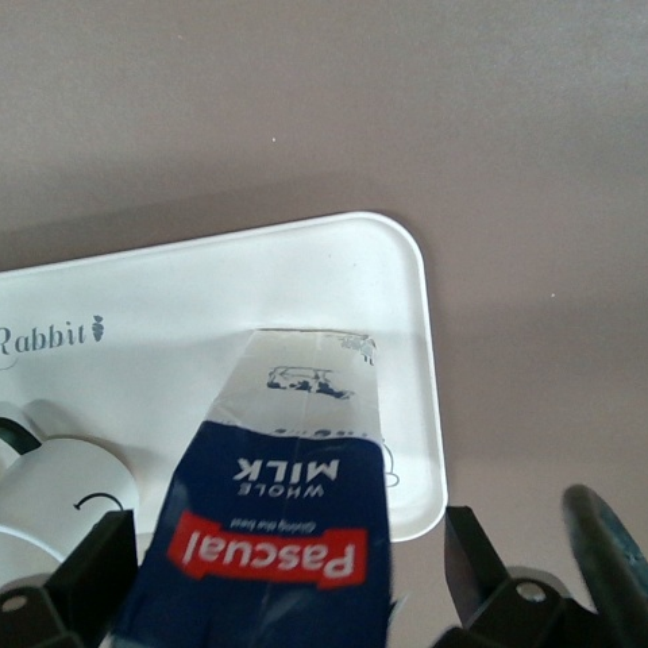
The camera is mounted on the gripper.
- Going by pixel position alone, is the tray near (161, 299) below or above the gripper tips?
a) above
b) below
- a
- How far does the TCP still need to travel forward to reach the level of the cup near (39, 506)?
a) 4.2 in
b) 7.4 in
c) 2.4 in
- a
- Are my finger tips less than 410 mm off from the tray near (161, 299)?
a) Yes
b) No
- a
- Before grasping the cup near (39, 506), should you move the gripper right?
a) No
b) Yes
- a
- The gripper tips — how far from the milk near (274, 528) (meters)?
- 0.017 m
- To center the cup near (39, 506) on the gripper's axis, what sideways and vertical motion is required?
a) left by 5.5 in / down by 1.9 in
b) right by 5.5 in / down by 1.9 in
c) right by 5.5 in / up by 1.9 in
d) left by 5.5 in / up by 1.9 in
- a
